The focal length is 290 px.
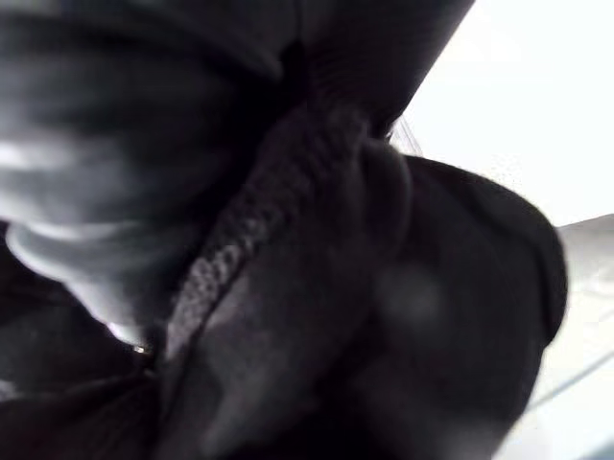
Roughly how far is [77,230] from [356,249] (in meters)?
0.053

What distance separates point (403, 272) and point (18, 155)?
0.070 meters

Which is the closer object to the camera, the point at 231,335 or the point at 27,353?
the point at 231,335

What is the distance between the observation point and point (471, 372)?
0.206 feet

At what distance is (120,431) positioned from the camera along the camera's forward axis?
0.186 ft

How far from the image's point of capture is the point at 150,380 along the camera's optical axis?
0.215 ft

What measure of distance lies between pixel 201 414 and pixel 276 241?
36 millimetres

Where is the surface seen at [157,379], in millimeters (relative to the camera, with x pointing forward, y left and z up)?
(66, 32, -31)

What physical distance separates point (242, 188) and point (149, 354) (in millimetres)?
50

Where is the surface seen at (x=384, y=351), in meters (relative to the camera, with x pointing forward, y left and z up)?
(0.061, -0.018, -0.023)

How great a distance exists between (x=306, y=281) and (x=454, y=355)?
3.7cm

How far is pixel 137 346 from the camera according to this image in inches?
3.03

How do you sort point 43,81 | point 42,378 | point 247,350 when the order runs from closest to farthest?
point 43,81 → point 247,350 → point 42,378

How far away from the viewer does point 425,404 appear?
0.061 m

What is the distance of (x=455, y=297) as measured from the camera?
66mm

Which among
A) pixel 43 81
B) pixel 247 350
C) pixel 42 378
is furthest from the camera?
pixel 42 378

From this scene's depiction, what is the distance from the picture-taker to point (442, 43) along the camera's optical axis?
0.068 m

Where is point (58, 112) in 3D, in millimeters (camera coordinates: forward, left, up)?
(38, 31, 17)

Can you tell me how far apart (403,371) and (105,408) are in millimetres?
61

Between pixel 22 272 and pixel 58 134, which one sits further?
pixel 22 272

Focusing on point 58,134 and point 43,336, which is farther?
point 43,336

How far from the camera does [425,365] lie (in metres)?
0.063

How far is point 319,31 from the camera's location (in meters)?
0.051
